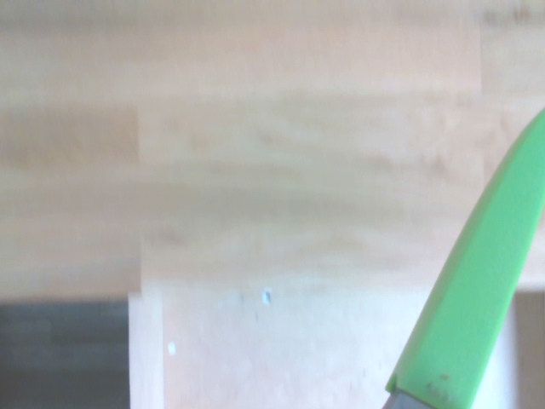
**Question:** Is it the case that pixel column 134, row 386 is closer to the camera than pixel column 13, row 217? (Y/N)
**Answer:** N

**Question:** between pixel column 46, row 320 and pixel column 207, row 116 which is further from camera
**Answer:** pixel column 46, row 320

